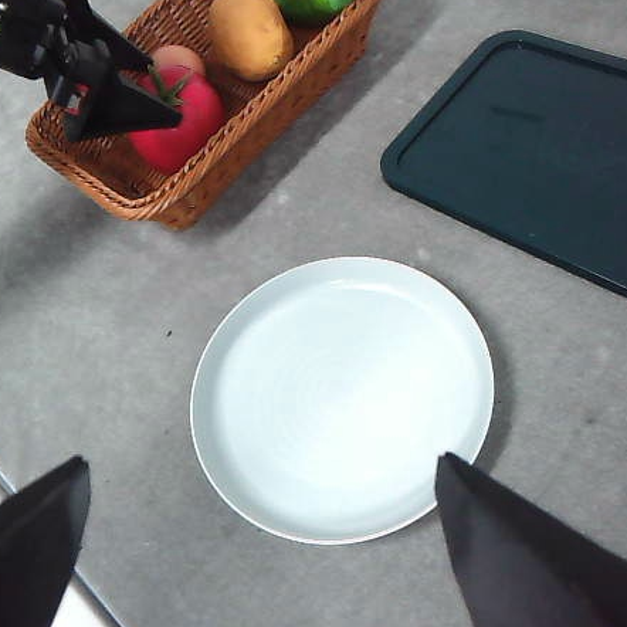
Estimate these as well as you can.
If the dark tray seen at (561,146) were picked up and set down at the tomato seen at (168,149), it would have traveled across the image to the left.
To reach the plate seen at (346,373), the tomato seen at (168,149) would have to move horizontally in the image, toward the right.
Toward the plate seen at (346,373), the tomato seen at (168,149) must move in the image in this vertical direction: down.
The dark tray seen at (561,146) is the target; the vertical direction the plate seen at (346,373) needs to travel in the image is up.
